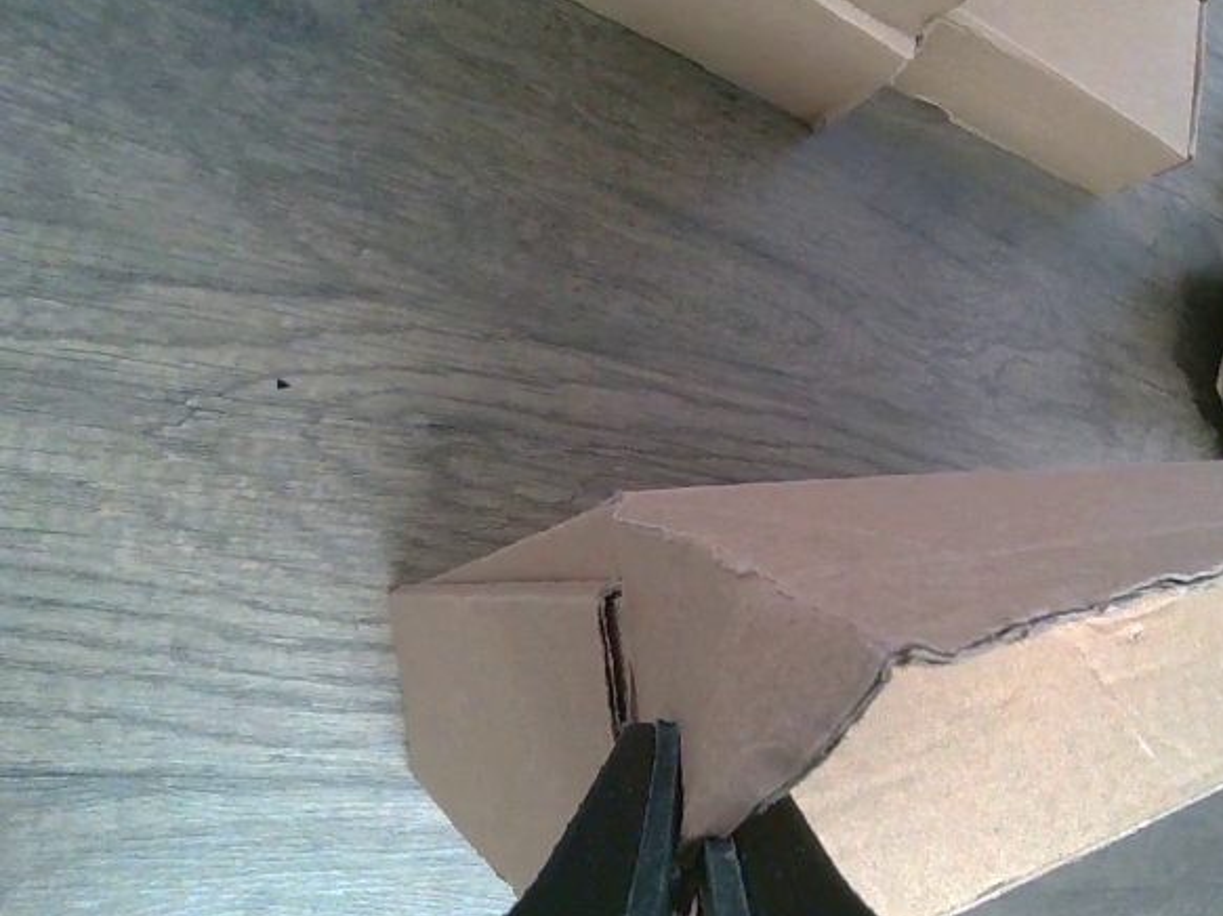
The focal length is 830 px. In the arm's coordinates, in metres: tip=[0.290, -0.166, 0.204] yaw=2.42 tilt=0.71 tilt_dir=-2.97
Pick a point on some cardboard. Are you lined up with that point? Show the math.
Cardboard: at (1072, 61)
Spot straight below the gripper: (515, 685)
Offset right in the image ≈ 0.283 m
Offset up in the image ≈ 0.246 m
Image right, in the arm's axes = (cos(yaw), sin(yaw)) = (cos(2.42), sin(2.42)) = (-0.751, 0.661)
Image up, in the arm's axes = (-sin(yaw), cos(yaw)) = (-0.661, -0.751)
Move = offset right × image right + offset up × image up = 0.283 × (-0.751, 0.661) + 0.246 × (-0.661, -0.751) = (-0.375, 0.002) m
Target = tip + move = (0.290, -0.166) + (-0.375, 0.002) = (-0.085, -0.164) m
Length of the move = √((-0.375)² + 0.002²) = 0.375 m
Lined up (within 0.02 m)? 0.375 ≥ 0.02, so no
